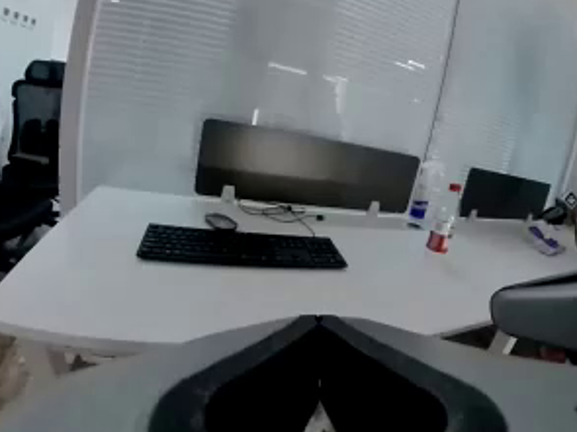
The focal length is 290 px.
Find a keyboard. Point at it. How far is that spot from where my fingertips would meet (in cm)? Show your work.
Where the fingertips would meet: pixel (336, 310), depth ≈ 11.0 cm
Keyboard: pixel (239, 249), depth ≈ 60.3 cm
Ahead = object depth − fingertip depth = 60.3 − 11.0 = 49.3 cm
Right of the fingertips ≈ -17.0 cm
Down from the fingertips ≈ 10.4 cm
Straight-line distance = √(ahead² + right² + down²) = √(49.3² + (-17.0)² + 10.4²) = 53.2 cm
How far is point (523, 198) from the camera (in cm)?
147.2
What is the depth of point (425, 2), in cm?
100.8
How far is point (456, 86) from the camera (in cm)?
113.8
